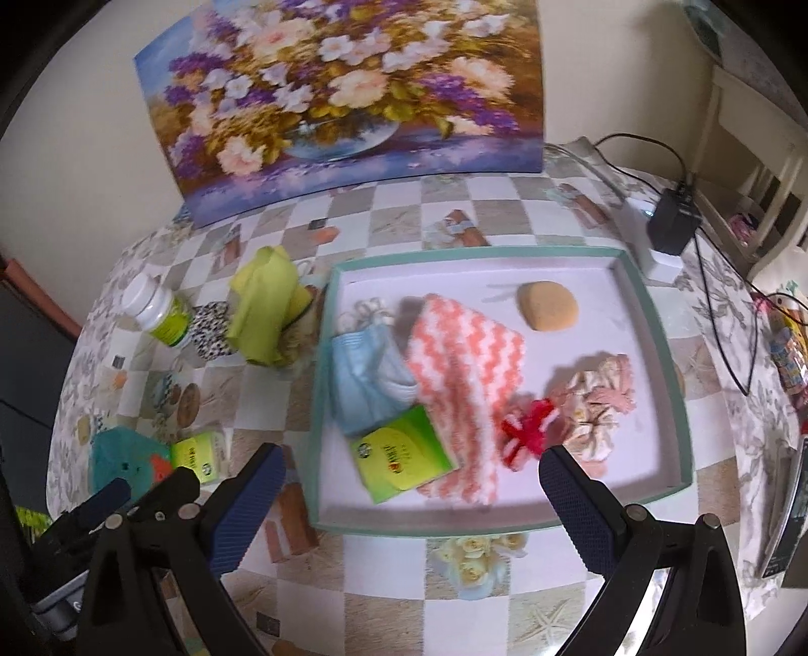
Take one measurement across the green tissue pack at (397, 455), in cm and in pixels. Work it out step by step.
Physical size ≈ 4.6 cm
Edges: (383, 426), (414, 488)
Size in pixels = √((414 - 383)² + (488 - 426)²) = 69 px
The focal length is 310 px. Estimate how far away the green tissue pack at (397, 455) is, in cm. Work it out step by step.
Distance = focal length · physical size / size in pixels = 310 · 4.6 / 69 = 20.7 cm
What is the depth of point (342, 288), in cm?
29.1
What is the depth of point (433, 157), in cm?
36.2
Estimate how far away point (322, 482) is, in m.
0.22
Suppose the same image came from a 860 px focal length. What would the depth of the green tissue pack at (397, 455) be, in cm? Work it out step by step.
Distance = focal length · physical size / size in pixels = 860 · 4.6 / 69 = 57.3 cm
